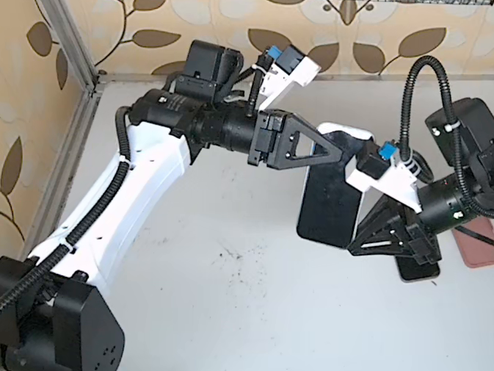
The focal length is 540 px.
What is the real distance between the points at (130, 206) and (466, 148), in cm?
34.4
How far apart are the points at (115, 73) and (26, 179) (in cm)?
35.3
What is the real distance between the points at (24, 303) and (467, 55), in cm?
100.4
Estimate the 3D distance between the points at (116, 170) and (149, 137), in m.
0.051
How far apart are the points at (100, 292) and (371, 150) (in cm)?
29.9
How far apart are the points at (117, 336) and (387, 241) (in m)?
0.327
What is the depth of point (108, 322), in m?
0.466
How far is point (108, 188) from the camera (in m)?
0.495
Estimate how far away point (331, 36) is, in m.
1.172
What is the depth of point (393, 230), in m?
0.613
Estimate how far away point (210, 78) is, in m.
0.628
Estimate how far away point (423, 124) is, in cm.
60.8
